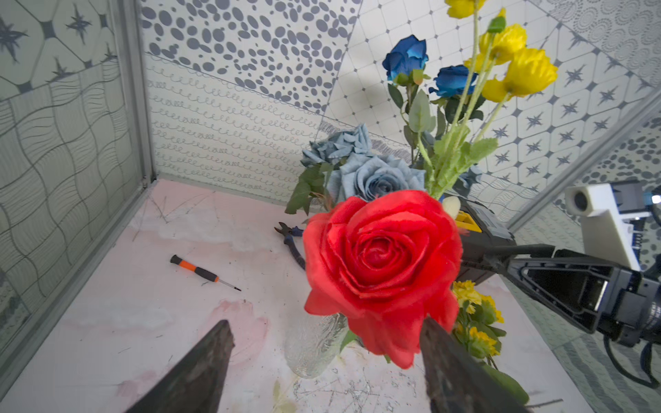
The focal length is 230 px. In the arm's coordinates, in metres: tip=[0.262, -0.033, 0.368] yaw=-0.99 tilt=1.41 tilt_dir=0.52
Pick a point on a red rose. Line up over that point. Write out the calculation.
Red rose: pixel (382, 247)
Going straight down, the gripper lands: below the image
Gap right in the image ≈ 0.024 m
Gap up in the image ≈ 0.035 m
Image right, in the arm's axes = (cos(yaw), sin(yaw)) = (cos(-0.99), sin(-0.99)) = (0.549, -0.836)
Image up, in the arm's axes = (-sin(yaw), cos(yaw)) = (0.836, 0.549)
Move = gap right * image right + gap up * image up = 0.024 * (0.549, -0.836) + 0.035 * (0.836, 0.549) = (0.042, -0.001) m
Target = tip + move = (0.262, -0.033) + (0.042, -0.001) = (0.304, -0.034) m
Distance to move = sqrt(0.042^2 + (-0.001)^2) = 0.042 m
Lined up before moving (within 0.02 m)? 0.042 >= 0.02, so no
